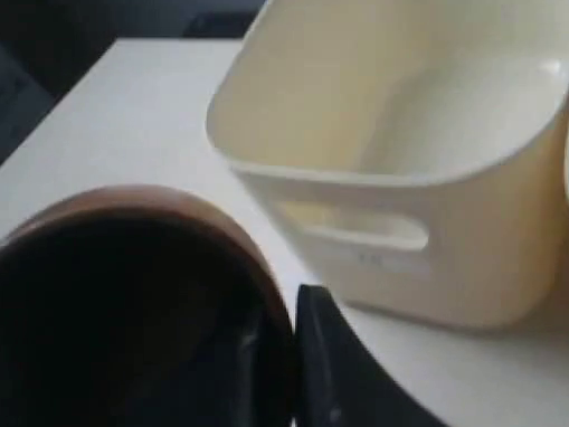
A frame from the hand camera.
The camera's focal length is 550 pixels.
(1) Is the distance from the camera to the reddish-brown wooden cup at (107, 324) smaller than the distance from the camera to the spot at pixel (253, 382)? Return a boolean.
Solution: false
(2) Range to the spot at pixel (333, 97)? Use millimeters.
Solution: Roughly 397 millimeters.
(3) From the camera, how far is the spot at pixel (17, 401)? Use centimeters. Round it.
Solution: The depth is 12 centimeters.
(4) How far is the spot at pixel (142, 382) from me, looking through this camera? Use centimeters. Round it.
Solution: Maybe 13 centimeters.
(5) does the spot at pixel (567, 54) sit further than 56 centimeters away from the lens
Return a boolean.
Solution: false
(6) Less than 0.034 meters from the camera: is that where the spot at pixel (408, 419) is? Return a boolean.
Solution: false
